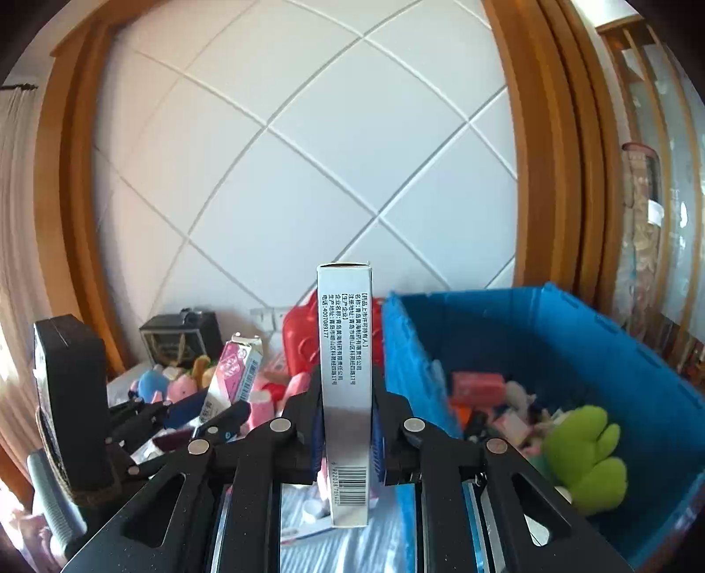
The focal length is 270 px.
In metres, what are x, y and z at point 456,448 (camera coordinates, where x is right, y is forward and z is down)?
(0.032, 0.066, 0.044)

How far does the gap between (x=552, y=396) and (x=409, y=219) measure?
58.5 cm

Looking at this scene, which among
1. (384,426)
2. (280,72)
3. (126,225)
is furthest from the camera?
(126,225)

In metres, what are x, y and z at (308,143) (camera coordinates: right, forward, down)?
(-0.104, 0.643, -0.423)

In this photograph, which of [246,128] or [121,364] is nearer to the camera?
[246,128]

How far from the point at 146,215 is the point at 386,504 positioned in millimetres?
1020

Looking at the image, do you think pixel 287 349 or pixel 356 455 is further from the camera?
pixel 287 349

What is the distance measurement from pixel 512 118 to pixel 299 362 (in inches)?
34.67

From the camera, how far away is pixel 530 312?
523 millimetres

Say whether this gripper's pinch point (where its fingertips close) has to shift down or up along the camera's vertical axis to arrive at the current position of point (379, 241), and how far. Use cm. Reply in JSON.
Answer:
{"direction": "up", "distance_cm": 20.0}

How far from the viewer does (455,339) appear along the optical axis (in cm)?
54.1

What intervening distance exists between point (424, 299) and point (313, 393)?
0.46m

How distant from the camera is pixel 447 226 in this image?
2.378ft

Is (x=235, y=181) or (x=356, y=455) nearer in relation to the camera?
(x=356, y=455)

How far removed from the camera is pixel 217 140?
0.63 meters

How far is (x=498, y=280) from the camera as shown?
2.564 ft

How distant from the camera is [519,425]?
1.412 ft

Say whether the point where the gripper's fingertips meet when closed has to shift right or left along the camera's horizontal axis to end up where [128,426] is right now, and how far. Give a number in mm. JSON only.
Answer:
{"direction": "left", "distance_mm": 140}

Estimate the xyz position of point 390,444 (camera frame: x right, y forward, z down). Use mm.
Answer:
(13, 72, 43)

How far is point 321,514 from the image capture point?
0.32m

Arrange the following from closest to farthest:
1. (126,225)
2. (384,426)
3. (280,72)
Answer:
(384,426)
(280,72)
(126,225)

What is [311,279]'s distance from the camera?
2.557 feet

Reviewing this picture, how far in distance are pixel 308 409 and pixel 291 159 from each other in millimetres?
721

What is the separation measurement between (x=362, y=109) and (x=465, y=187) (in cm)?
36.4

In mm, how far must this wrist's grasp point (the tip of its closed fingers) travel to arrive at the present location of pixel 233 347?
110

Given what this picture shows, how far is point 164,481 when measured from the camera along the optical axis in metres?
0.05

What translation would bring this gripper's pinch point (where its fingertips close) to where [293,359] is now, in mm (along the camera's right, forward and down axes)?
(-119, 459, 95)
